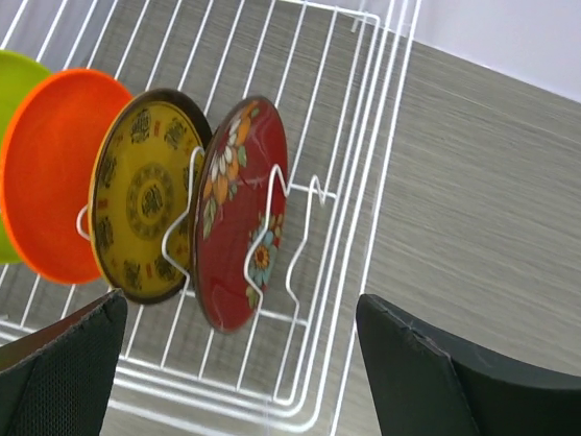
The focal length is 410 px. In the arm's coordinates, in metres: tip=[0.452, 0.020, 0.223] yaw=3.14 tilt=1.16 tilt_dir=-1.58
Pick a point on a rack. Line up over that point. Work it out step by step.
Rack: at (261, 388)
Going straight down, the gripper lands at: (245, 342)
Offset right in the picture ≈ 0.014 m
Offset up in the picture ≈ -0.036 m
Picture right, in the arm's axes = (cos(yaw), sin(yaw)) = (cos(3.14), sin(3.14)) = (-1.000, 0.002)
Picture up, in the arm's axes = (-sin(yaw), cos(yaw)) = (-0.002, -1.000)
Move = offset right × picture right + offset up × picture up = 0.014 × (-1.000, 0.002) + (-0.036) × (-0.002, -1.000) = (-0.014, 0.036) m
Target = tip + move = (0.452, 0.020) + (-0.014, 0.036) = (0.438, 0.056) m
Length of the move = √((-0.014)² + 0.036²) = 0.039 m
Lined up already (within 0.02 m)? 0.039 ≥ 0.02, so no
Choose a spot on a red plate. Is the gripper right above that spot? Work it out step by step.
Red plate: at (247, 145)
Going straight down, the gripper lands at: (245, 342)
Offset right in the picture ≈ 0.002 m
Offset up in the picture ≈ 0.116 m
Picture right, in the arm's axes = (cos(yaw), sin(yaw)) = (cos(3.14), sin(3.14)) = (-1.000, 0.002)
Picture up, in the arm's axes = (-sin(yaw), cos(yaw)) = (-0.002, -1.000)
Move = offset right × picture right + offset up × picture up = 0.002 × (-1.000, 0.002) + 0.116 × (-0.002, -1.000) = (-0.002, -0.116) m
Target = tip + move = (0.452, 0.020) + (-0.002, -0.116) = (0.450, -0.096) m
Length of the move = √((-0.002)² + (-0.116)²) = 0.116 m
Lined up (within 0.02 m)? 0.116 ≥ 0.02, so no
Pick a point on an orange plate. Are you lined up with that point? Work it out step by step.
Orange plate: at (57, 129)
Going straight down, the gripper lands at: (245, 342)
Offset right in the picture ≈ -0.119 m
Offset up in the picture ≈ 0.125 m
Picture right, in the arm's axes = (cos(yaw), sin(yaw)) = (cos(3.14), sin(3.14)) = (-1.000, 0.002)
Picture up, in the arm's axes = (-sin(yaw), cos(yaw)) = (-0.002, -1.000)
Move = offset right × picture right + offset up × picture up = -0.119 × (-1.000, 0.002) + 0.125 × (-0.002, -1.000) = (0.119, -0.125) m
Target = tip + move = (0.452, 0.020) + (0.119, -0.125) = (0.571, -0.105) m
Length of the move = √(0.119² + (-0.125)²) = 0.173 m
Lined up (within 0.02 m)? 0.173 ≥ 0.02, so no
